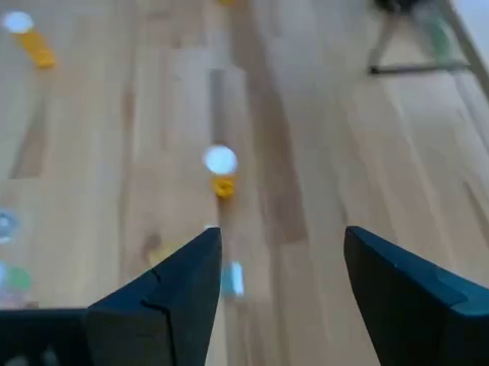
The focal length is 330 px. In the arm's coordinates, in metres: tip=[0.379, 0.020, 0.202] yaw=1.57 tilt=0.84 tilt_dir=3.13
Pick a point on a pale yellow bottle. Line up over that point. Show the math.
Pale yellow bottle: pixel (220, 159)
Going straight down, the gripper lands at: (264, 313)
Offset right in the picture ~ -0.040 m
Offset up in the picture ~ 0.119 m
Picture right, in the arm's axes = (cos(yaw), sin(yaw)) = (cos(1.57), sin(1.57)) = (0.001, 1.000)
Picture up, in the arm's axes = (-sin(yaw), cos(yaw)) = (-1.000, 0.001)
Move = offset right * picture right + offset up * picture up = -0.040 * (0.001, 1.000) + 0.119 * (-1.000, 0.001) = (-0.119, -0.040) m
New position = tip + move = (0.379, 0.020) + (-0.119, -0.040) = (0.260, -0.020) m
Length of the move = sqrt((-0.119)**2 + (-0.040)**2) = 0.126 m
Already lined up (within 0.02 m)? 0.126 >= 0.02, so no
